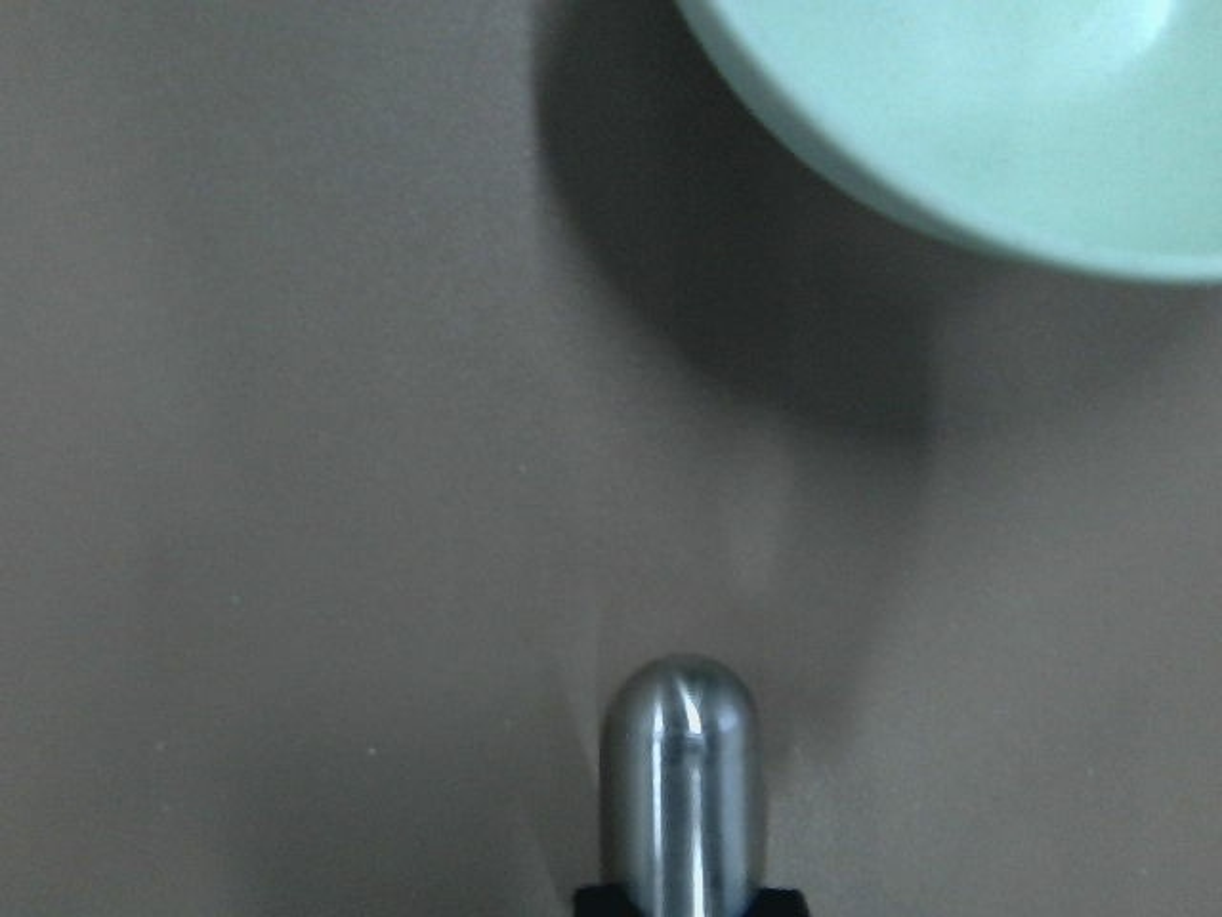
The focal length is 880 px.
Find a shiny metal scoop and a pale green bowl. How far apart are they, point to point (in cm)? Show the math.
Shiny metal scoop: pixel (680, 763), depth ≈ 13.8 cm
Pale green bowl: pixel (1028, 128), depth ≈ 14.5 cm
Gap across the image ≈ 11.7 cm
Depth gap = 14.5 − 13.8 = 0.7 cm
Straight-line distance = √(gap across the image² + depth gap²) = √(11.7² + 0.7²) = 11.7 cm
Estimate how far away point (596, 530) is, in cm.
15.5
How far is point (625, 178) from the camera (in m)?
0.149
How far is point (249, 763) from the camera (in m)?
0.155
